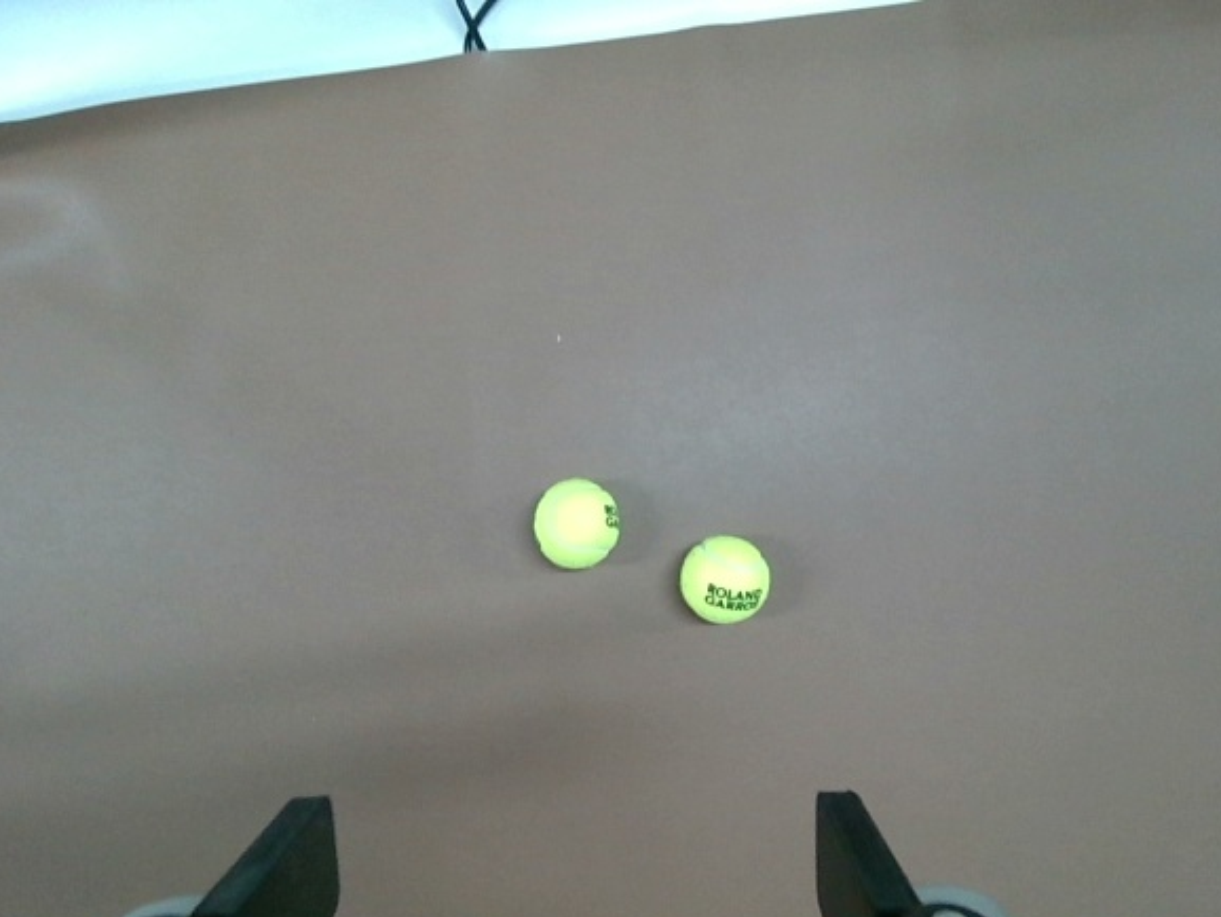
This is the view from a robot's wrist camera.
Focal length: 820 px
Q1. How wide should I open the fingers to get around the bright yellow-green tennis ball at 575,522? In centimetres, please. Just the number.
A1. 6.7

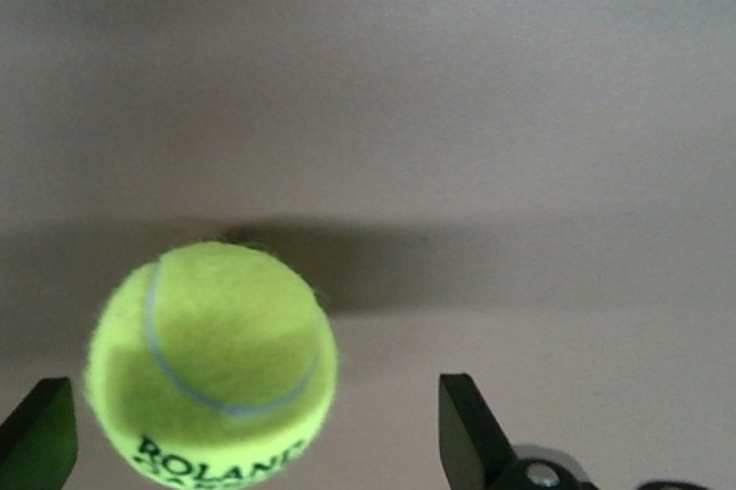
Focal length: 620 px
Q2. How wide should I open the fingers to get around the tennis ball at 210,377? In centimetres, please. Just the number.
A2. 6.1

